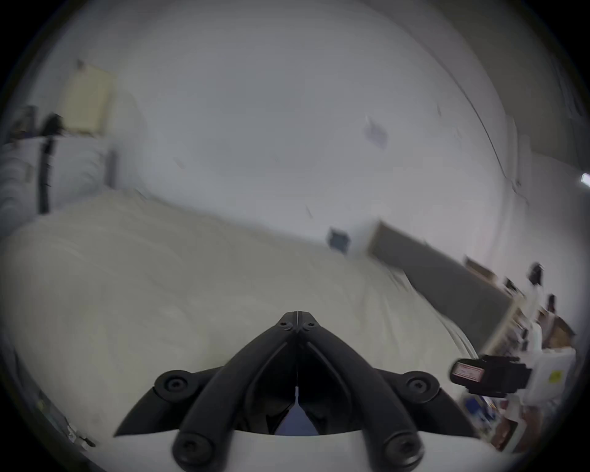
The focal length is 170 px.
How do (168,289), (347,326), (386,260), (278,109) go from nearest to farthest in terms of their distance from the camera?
(168,289) → (347,326) → (278,109) → (386,260)

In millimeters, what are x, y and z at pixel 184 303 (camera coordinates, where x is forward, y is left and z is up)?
(367, 281, -170)

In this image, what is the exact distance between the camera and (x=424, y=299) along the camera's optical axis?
0.78m

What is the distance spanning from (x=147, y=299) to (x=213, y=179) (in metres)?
0.94

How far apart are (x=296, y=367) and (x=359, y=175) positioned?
4.539 feet

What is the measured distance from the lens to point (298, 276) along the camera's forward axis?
0.77 m

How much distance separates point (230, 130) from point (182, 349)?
1201 mm

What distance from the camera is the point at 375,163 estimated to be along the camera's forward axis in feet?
4.05

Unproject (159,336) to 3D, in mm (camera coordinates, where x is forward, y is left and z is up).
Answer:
(250, 280, -207)

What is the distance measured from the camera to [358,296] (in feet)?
2.45

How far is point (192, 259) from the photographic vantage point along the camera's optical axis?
56.5cm

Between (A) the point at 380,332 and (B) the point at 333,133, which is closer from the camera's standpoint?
(A) the point at 380,332

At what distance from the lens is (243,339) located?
1.152 ft

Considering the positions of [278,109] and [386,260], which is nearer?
[278,109]

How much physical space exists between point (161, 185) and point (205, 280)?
97.6cm

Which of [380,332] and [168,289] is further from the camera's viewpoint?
[380,332]

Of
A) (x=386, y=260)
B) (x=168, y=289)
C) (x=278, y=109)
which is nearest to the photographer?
(x=168, y=289)

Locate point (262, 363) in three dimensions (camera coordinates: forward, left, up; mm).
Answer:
(58, 13, -52)

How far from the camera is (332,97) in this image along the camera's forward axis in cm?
102.1

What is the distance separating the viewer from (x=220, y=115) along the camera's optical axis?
3.046 feet

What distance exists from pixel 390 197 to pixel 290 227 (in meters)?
0.89

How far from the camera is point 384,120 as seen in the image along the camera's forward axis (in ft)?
3.72

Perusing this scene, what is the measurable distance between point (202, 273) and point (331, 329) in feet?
1.48
